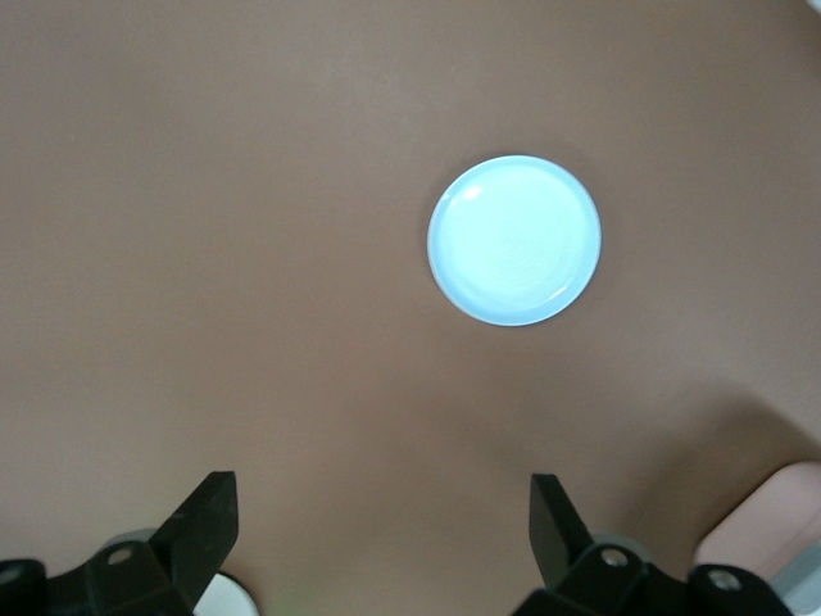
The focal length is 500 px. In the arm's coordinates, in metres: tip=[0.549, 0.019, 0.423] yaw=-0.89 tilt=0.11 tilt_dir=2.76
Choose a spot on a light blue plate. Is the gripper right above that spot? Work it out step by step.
Light blue plate: at (515, 234)
Spot straight below the gripper: (440, 315)
Gap right in the picture ≈ 0.086 m
Gap up in the picture ≈ 0.093 m
Picture right, in the arm's axes = (cos(yaw), sin(yaw)) = (cos(-0.89), sin(-0.89)) = (0.629, -0.777)
Picture up, in the arm's axes = (-sin(yaw), cos(yaw)) = (0.777, 0.629)
Move = gap right * picture right + gap up * picture up = 0.086 * (0.629, -0.777) + 0.093 * (0.777, 0.629) = (0.126, -0.008) m
Goal = tip + move = (0.549, 0.019) + (0.126, -0.008) = (0.675, 0.011) m
Length of the move = sqrt(0.126^2 + (-0.008)^2) = 0.126 m
Lined up (within 0.02 m)? 0.126 >= 0.02, so no
